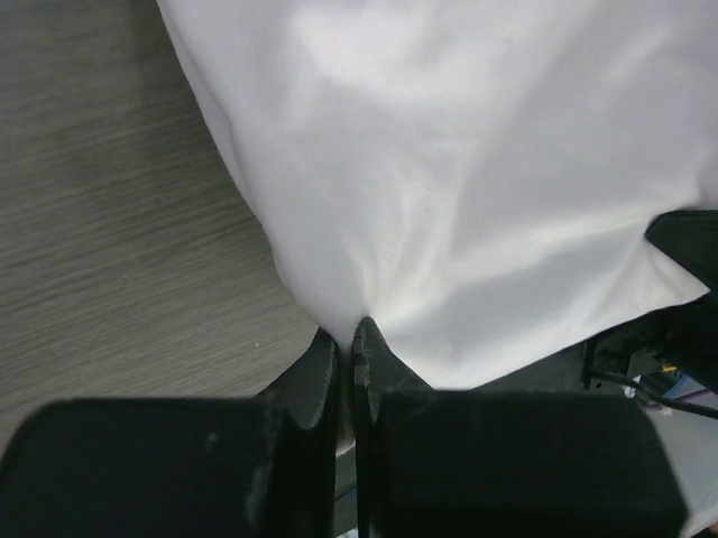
the surface at (148, 185)/the surface at (233, 365) farther from lens:
surface at (233, 365)
the surface at (346, 126)/the surface at (626, 356) farther from lens:
surface at (626, 356)
the surface at (175, 266)/the surface at (74, 179) farther from lens:
surface at (175, 266)
